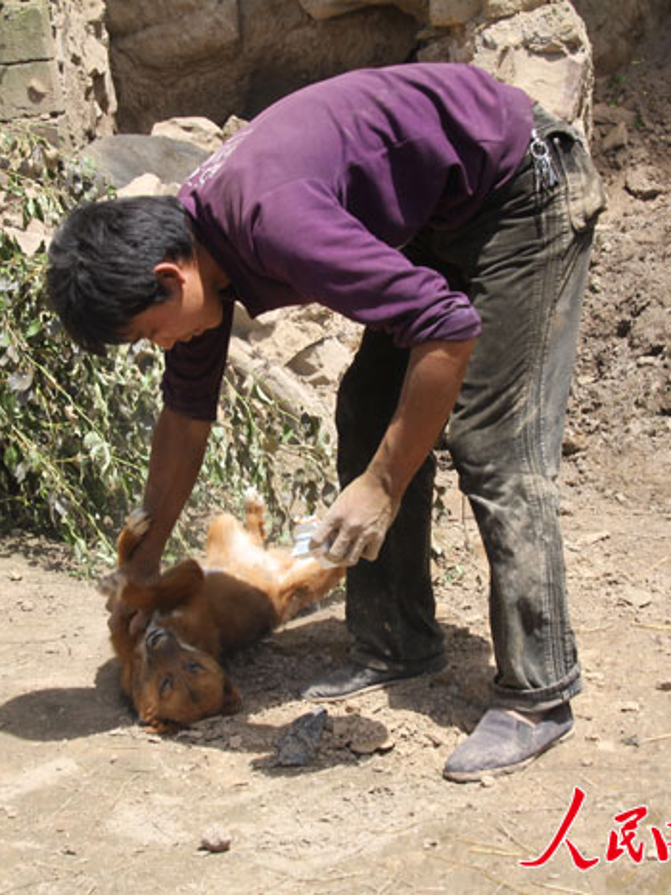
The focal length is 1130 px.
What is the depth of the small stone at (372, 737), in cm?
330.9
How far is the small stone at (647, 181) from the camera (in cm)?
757.8
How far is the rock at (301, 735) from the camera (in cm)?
329.6
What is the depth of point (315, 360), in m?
6.484
